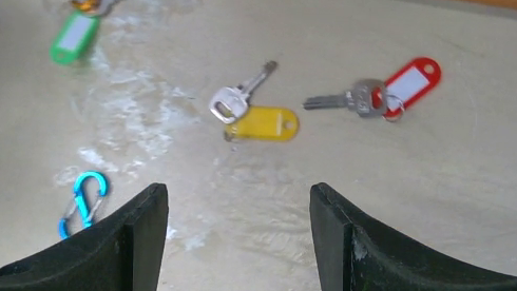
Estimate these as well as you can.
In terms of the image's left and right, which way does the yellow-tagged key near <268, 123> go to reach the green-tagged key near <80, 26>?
Left

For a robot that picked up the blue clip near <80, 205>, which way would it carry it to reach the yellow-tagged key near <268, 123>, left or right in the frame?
Right

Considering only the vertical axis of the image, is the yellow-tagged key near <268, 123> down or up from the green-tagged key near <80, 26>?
Down

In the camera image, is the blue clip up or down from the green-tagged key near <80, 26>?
Down

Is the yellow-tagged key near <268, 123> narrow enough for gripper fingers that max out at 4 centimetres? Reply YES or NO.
YES

